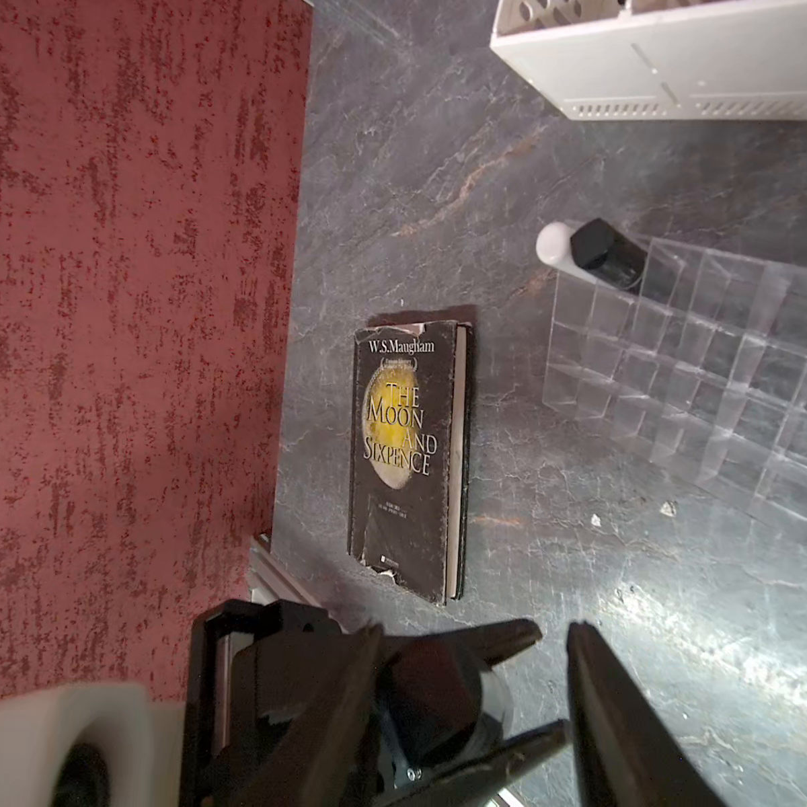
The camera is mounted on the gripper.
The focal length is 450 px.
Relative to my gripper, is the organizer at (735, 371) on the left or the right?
right
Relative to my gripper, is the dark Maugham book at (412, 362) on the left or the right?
left
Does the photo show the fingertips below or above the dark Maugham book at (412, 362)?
below
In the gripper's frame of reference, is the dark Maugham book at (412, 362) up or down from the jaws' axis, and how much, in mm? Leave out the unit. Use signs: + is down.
66
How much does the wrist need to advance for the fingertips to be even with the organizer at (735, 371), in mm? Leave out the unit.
161
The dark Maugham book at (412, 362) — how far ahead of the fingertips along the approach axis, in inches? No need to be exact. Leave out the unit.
12
